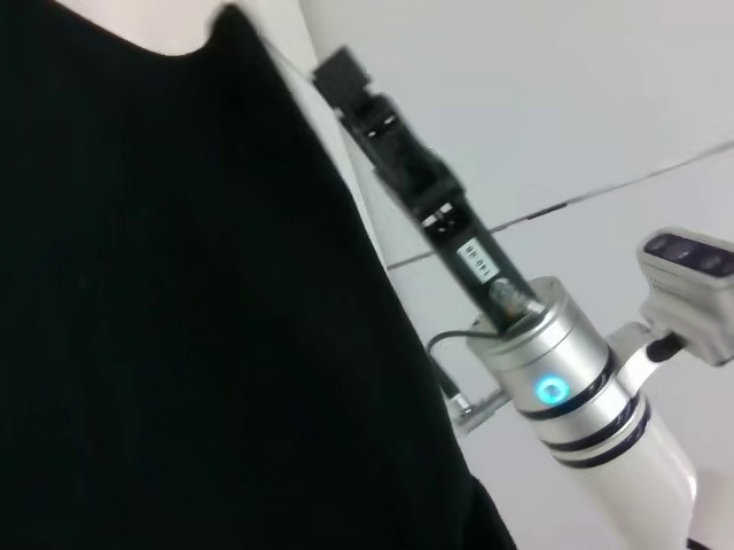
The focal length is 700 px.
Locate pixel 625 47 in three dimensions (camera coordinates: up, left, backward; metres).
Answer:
(0.212, -0.244, -0.647)

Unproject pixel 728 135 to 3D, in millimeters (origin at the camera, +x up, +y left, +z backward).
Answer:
(128, -330, -630)

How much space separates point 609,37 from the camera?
65.0cm

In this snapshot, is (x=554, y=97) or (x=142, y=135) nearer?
(x=142, y=135)

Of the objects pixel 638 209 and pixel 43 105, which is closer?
pixel 43 105

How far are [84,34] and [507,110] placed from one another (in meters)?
0.469

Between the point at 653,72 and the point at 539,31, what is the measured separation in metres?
0.110

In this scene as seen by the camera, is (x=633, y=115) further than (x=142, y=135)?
Yes

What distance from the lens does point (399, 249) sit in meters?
0.718

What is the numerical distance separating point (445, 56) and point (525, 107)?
0.094m

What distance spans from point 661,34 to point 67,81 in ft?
1.818

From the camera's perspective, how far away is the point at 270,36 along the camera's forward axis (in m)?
0.582

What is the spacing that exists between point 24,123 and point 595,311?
55.6 centimetres

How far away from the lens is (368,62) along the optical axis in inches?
28.10

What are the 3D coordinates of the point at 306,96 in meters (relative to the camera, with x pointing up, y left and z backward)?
(0.165, 0.047, -0.633)

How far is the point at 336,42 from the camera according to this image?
722mm

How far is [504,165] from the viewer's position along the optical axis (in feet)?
2.242

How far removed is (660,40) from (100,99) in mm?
538

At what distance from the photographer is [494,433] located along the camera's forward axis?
71.2 centimetres

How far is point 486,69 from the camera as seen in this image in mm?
682

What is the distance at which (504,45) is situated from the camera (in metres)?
0.676
